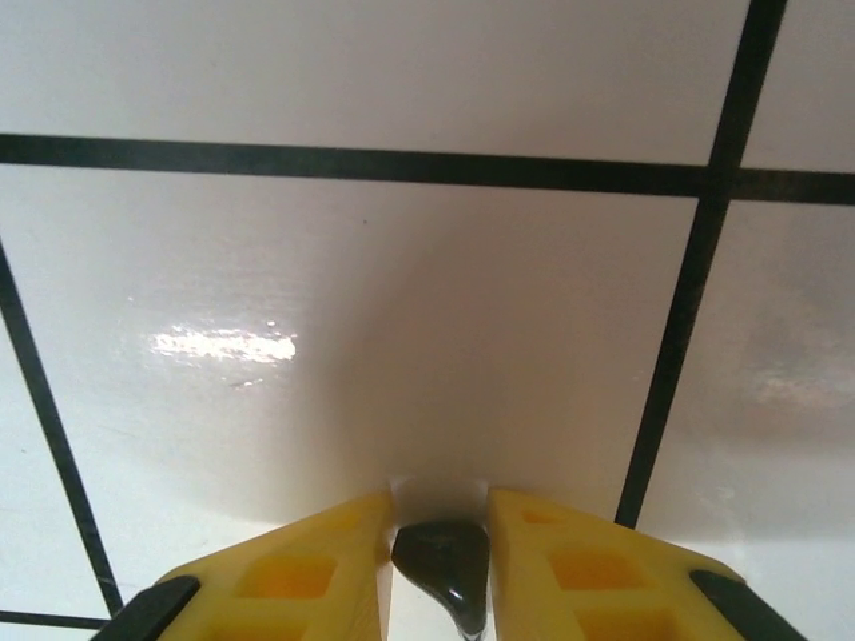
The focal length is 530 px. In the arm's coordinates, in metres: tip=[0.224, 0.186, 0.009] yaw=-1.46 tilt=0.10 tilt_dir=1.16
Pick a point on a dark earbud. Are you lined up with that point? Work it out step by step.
Dark earbud: pixel (445, 558)
Where the gripper would land: (438, 520)
Offset right in the image ~ 0.002 m
Offset up in the image ~ -0.003 m
Image right, in the arm's axes = (cos(yaw), sin(yaw)) = (cos(-1.46), sin(-1.46)) = (0.111, -0.994)
Image up, in the arm's axes = (-sin(yaw), cos(yaw)) = (0.994, 0.111)
Move = offset right * image right + offset up * image up = 0.002 * (0.111, -0.994) + (-0.003) * (0.994, 0.111) = (-0.003, -0.002) m
Goal = tip + move = (0.224, 0.186) + (-0.003, -0.002) = (0.221, 0.184) m
Distance to move = sqrt((-0.003)**2 + (-0.002)**2) = 0.004 m
Lined up (within 0.02 m)? 0.004 < 0.02, so yes
